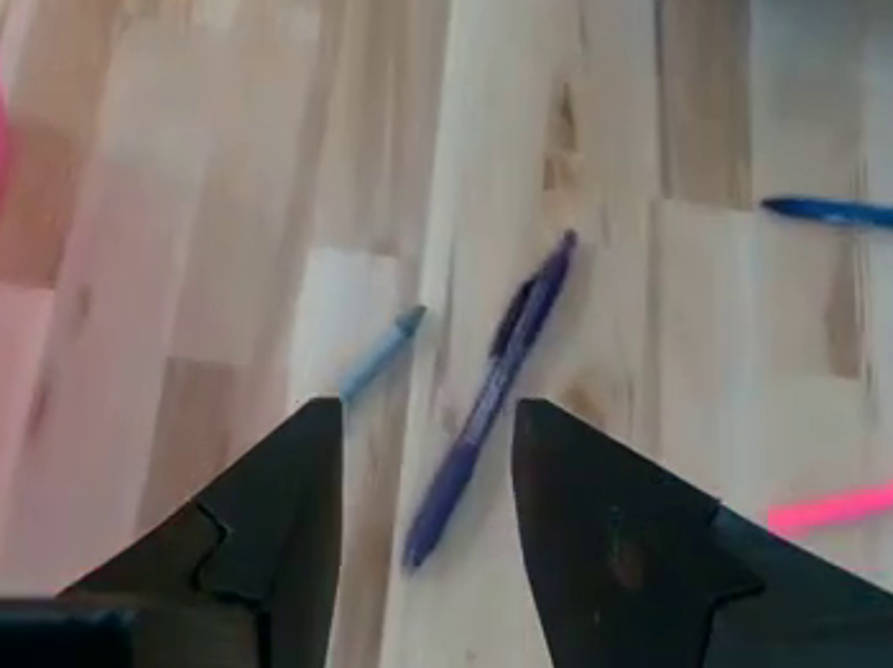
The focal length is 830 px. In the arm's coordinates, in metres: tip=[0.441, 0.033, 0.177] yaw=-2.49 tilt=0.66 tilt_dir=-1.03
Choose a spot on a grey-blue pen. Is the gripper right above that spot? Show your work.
Grey-blue pen: at (381, 353)
Going straight down, the gripper lands at: (352, 517)
Error right in the image ≈ 0.011 m
Error up in the image ≈ 0.059 m
Image right, in the arm's axes = (cos(yaw), sin(yaw)) = (cos(-2.49), sin(-2.49)) = (-0.795, -0.606)
Image up, in the arm's axes = (-sin(yaw), cos(yaw)) = (0.606, -0.795)
Move = error right × image right + error up × image up = 0.011 × (-0.795, -0.606) + 0.059 × (0.606, -0.795) = (0.027, -0.054) m
Target = tip + move = (0.441, 0.033) + (0.027, -0.054) = (0.468, -0.021) m
Distance to move = √(0.027² + (-0.054)²) = 0.060 m
Lined up (within 0.02 m)? 0.060 ≥ 0.02, so no
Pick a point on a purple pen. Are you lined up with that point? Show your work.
Purple pen: at (486, 406)
Going straight down, the gripper lands at: (352, 517)
Error right in the image ≈ 0.049 m
Error up in the image ≈ 0.039 m
Image right, in the arm's axes = (cos(yaw), sin(yaw)) = (cos(-2.49), sin(-2.49)) = (-0.795, -0.606)
Image up, in the arm's axes = (-sin(yaw), cos(yaw)) = (0.606, -0.795)
Move = error right × image right + error up × image up = 0.049 × (-0.795, -0.606) + 0.039 × (0.606, -0.795) = (-0.015, -0.061) m
Target = tip + move = (0.441, 0.033) + (-0.015, -0.061) = (0.426, -0.028) m
Distance to move = √((-0.015)² + (-0.061)²) = 0.063 m
Lined up (within 0.02 m)? 0.063 ≥ 0.02, so no
